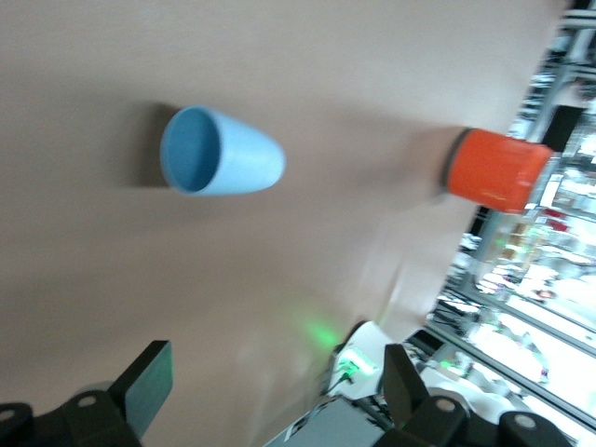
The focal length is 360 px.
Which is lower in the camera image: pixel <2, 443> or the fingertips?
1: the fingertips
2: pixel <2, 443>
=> 2
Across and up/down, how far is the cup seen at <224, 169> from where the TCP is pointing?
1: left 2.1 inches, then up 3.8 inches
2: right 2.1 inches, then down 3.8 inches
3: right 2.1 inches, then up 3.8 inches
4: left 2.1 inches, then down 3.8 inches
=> 1
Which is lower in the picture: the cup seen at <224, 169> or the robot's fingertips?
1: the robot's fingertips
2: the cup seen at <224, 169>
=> 1
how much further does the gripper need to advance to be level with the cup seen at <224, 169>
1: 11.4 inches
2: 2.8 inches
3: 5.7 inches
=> 3
